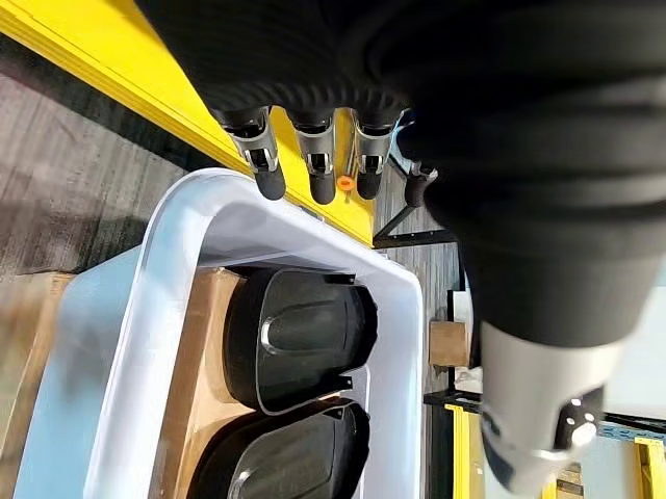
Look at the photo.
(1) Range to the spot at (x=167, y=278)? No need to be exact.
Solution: 177 mm
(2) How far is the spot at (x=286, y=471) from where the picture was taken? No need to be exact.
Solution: 310 mm
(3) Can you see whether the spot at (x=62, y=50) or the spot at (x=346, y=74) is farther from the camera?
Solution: the spot at (x=62, y=50)
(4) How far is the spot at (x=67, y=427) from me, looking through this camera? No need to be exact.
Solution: 253 mm
